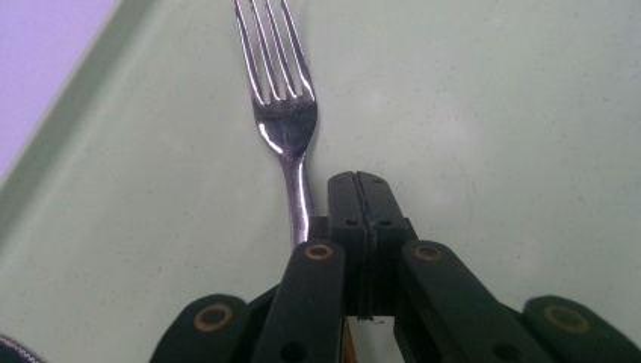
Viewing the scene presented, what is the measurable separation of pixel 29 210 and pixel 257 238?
94mm

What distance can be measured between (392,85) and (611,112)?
0.075m

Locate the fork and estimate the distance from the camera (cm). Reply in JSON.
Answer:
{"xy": [283, 114], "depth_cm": 12.5}

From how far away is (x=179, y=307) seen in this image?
11.6 cm

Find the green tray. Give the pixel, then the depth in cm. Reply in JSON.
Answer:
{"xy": [490, 114], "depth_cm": 11.7}

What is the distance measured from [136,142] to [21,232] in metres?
0.056

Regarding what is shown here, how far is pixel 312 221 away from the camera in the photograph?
82 millimetres

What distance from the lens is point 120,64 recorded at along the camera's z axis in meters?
0.138

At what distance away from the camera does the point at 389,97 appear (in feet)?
0.404

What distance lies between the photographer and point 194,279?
0.386ft

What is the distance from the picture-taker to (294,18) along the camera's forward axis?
135 mm

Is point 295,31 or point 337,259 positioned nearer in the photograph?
point 337,259

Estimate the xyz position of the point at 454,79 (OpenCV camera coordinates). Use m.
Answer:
(0.050, -0.038, 0.122)

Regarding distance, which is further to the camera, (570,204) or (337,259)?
(570,204)

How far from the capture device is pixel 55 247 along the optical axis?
0.414ft

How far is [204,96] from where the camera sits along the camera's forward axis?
13.2 centimetres

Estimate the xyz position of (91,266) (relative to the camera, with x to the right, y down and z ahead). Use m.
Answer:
(-0.087, 0.032, 0.123)

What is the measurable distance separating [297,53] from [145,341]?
12.1cm
